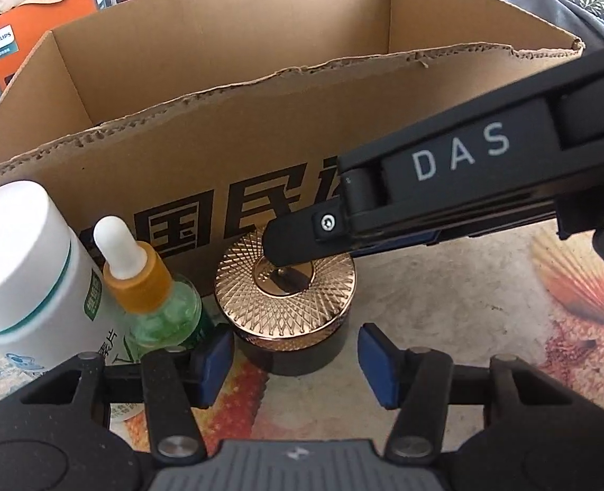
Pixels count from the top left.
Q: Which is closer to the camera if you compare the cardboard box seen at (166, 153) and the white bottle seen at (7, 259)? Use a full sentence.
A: Depth-wise, of the cardboard box seen at (166, 153) and the white bottle seen at (7, 259), the nearer is the white bottle.
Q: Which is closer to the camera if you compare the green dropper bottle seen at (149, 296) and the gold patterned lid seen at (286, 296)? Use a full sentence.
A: Depth-wise, of the green dropper bottle seen at (149, 296) and the gold patterned lid seen at (286, 296), the nearer is the green dropper bottle.
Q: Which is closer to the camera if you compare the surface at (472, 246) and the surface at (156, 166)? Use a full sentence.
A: Depth-wise, of the surface at (472, 246) and the surface at (156, 166), the nearer is the surface at (156, 166).
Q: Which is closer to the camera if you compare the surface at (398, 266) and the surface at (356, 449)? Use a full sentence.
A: Depth-wise, of the surface at (398, 266) and the surface at (356, 449), the nearer is the surface at (356, 449).
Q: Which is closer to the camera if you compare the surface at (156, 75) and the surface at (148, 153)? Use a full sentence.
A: Depth-wise, of the surface at (156, 75) and the surface at (148, 153), the nearer is the surface at (148, 153).
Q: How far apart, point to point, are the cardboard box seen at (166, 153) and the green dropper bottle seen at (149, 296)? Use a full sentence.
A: Measured in 3D, the distance from the cardboard box seen at (166, 153) to the green dropper bottle seen at (149, 296) is 5.0cm.
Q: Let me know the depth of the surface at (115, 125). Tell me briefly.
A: The camera is separated from the surface at (115, 125) by 11.5cm.
